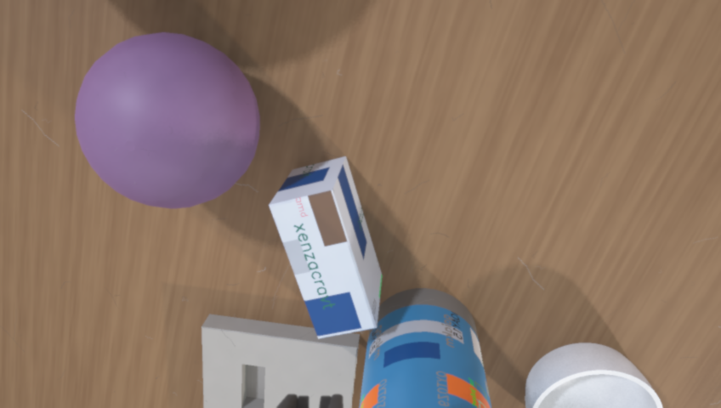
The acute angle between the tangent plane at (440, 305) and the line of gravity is 1 degree.
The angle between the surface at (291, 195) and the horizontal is 90 degrees.
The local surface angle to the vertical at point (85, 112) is 53 degrees.
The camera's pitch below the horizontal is 67 degrees.
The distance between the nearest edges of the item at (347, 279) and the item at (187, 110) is 0.6 in.
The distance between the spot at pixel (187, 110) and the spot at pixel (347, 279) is 3.5 in.
